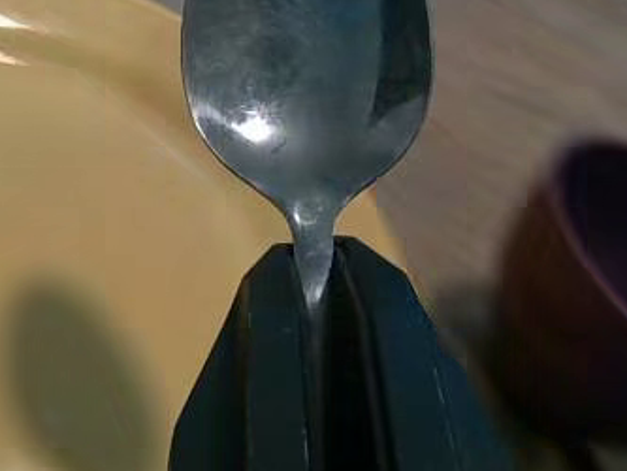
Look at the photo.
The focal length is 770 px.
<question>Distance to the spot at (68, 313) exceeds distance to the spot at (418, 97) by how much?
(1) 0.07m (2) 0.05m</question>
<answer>2</answer>
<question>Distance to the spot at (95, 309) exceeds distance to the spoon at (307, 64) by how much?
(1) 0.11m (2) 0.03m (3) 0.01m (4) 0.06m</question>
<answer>4</answer>
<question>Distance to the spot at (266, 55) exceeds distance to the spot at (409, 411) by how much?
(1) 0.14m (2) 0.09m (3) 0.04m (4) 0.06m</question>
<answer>3</answer>
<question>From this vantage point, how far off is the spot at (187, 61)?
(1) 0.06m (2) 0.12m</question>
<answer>2</answer>
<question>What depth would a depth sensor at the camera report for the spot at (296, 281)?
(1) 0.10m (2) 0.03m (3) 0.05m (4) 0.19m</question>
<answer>1</answer>
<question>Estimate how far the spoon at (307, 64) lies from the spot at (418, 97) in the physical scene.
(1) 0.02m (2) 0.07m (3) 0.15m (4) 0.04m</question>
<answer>1</answer>
